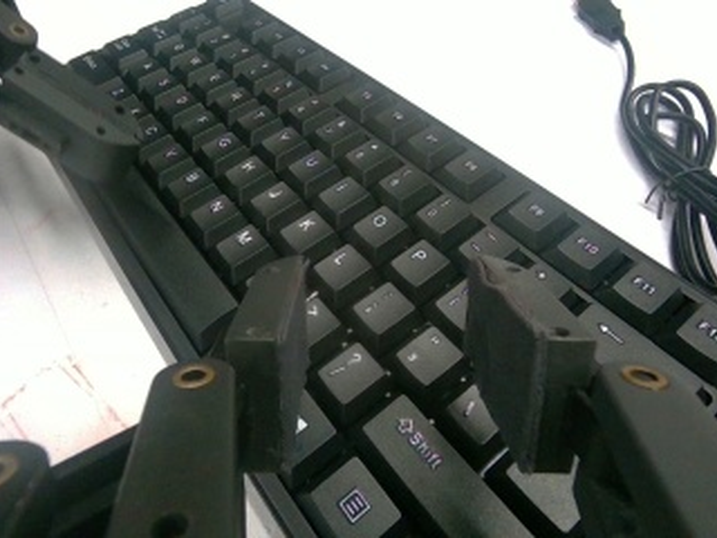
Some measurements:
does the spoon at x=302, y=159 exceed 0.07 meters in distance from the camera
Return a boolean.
I can't find the spoon in this picture.
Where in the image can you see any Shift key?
x=420, y=440
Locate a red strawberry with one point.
I can't answer that: there isn't a red strawberry in the photo.
